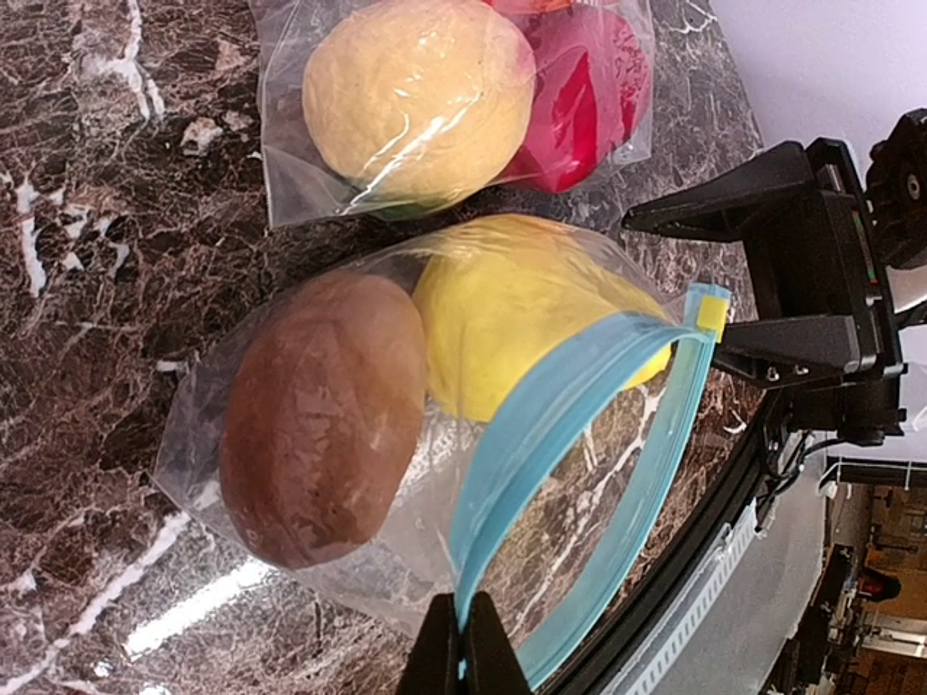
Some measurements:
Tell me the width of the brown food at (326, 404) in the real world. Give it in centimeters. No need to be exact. Something like 5 cm.
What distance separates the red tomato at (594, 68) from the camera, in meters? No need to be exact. 0.16 m or so.
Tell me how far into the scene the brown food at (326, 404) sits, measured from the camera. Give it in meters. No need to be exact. Roughly 0.12 m.
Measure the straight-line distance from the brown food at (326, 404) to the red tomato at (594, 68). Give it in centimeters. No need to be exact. That's roughly 16 cm.
